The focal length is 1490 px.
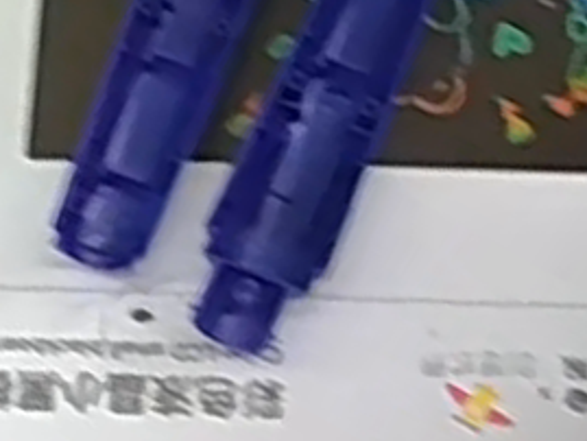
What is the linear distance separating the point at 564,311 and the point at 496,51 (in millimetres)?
88

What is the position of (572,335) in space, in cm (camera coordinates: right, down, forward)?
(8.4, 3.4, 46.0)

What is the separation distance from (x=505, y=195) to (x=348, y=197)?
0.162 ft

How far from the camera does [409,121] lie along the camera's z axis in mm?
481

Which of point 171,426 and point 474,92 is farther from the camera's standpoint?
point 474,92

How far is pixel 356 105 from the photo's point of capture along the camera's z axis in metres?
0.47

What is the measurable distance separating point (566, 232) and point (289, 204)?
0.283ft

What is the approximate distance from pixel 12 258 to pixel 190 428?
7.8cm

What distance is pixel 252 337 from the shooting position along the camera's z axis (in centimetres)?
44.7

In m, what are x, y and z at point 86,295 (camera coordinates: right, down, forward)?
(-0.063, 0.023, 0.455)

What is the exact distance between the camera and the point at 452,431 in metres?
0.45

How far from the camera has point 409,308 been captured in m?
0.46

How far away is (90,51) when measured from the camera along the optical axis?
1.618ft

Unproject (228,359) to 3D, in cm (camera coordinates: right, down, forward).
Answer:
(-2.0, 4.2, 45.0)

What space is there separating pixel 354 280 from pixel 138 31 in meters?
0.11

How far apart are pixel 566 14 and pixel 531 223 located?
73 mm

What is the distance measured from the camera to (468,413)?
448mm

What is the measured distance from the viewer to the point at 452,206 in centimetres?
47.2

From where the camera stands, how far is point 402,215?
0.47 m
